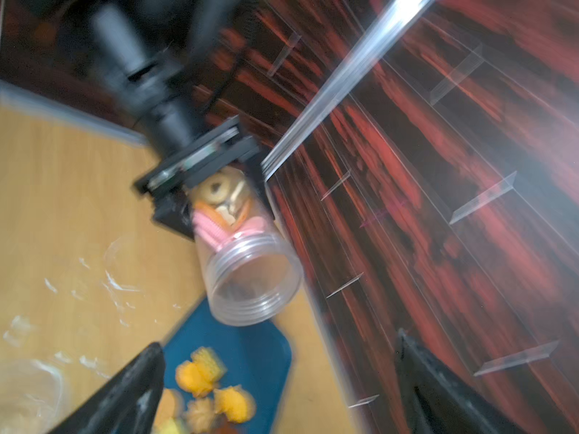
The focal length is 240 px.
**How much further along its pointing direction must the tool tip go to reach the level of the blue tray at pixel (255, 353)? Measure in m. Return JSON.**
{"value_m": 0.237}

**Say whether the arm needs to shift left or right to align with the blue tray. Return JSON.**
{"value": "left"}

